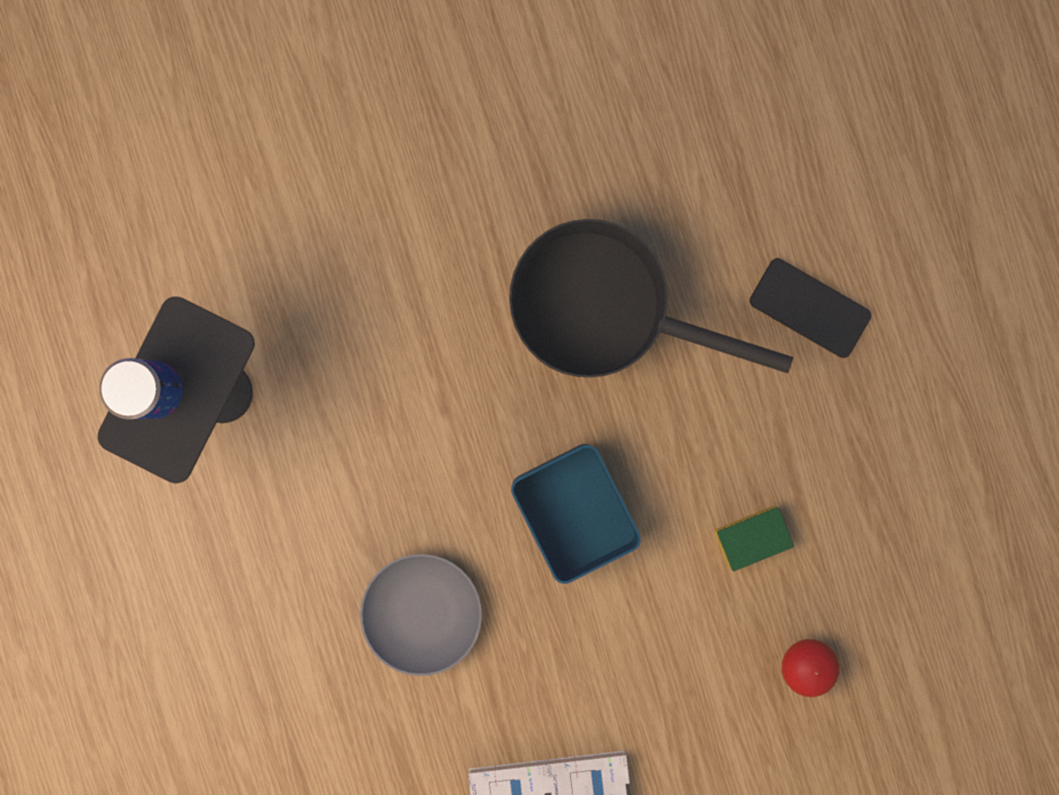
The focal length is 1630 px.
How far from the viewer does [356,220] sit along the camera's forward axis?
2.170 metres

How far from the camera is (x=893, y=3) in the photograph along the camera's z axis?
2.172 meters

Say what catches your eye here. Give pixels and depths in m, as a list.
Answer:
- phone (810, 307): 2.160 m
- can (140, 389): 1.758 m

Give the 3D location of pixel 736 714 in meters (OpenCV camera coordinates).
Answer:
(0.274, 0.419, 2.164)

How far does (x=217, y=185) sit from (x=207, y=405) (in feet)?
1.355

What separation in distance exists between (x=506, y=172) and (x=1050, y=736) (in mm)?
1038

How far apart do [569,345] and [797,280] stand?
1.028 feet

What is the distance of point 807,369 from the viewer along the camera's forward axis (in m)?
2.168

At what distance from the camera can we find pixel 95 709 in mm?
2164

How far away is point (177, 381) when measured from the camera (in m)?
1.856

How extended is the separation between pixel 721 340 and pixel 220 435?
2.210ft

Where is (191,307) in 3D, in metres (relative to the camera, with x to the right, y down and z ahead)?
(-0.389, -0.103, 1.881)

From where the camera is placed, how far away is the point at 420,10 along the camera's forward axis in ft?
7.126

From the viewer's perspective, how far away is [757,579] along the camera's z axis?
7.104 feet

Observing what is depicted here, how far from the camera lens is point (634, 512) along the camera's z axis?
2.166 metres
